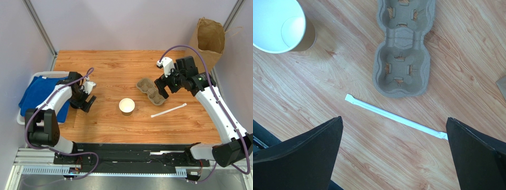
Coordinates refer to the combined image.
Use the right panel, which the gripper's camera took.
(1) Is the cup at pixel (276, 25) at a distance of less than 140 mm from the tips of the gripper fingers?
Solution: No
